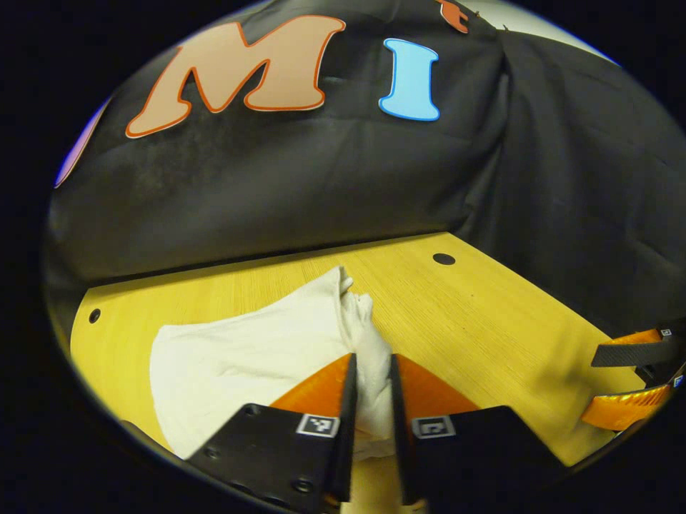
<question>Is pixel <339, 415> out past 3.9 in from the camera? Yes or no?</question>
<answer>No.</answer>
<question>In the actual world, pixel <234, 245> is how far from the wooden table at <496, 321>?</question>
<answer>Best guess: 18.5 in.</answer>
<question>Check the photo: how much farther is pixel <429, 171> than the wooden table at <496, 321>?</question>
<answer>Close to 6.8 in.</answer>
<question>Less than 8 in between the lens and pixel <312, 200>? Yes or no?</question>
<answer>No.</answer>
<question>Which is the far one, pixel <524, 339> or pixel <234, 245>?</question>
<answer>Probably pixel <234, 245>.</answer>
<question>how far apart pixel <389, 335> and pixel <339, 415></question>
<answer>8.9 in or so.</answer>
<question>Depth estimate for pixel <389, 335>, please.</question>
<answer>Estimated at 11.0 in.</answer>
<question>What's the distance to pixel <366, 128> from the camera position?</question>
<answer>That's 14.1 in.</answer>
